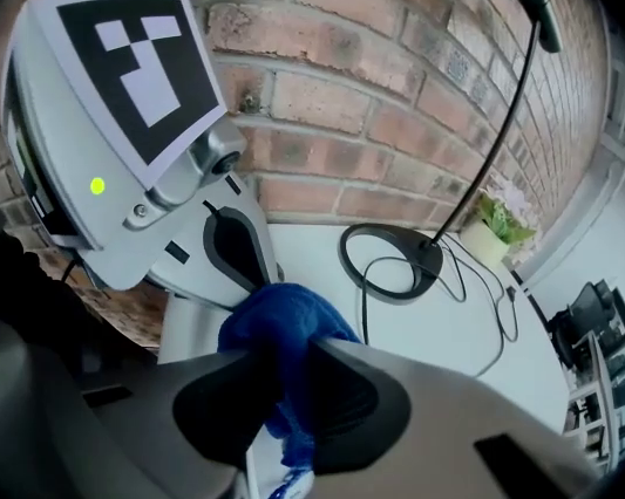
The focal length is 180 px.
The point at (371, 278) lies at roughly 9.0 inches from the camera.
The point at (374, 321) appears at a camera distance of 7.3 inches.
The point at (245, 98) is at a depth of 5.3 inches.
Relative to the camera, the point at (311, 285) sits at a depth of 7.7 inches.
The point at (223, 179) sits 4.0 inches from the camera.
Measured from the camera, the point at (398, 141) is 8.2 inches away.
The distance from the camera to the point at (175, 281) is 2.7 inches.
The point at (371, 278) lies at a distance from the point at (223, 179) of about 8.0 inches.
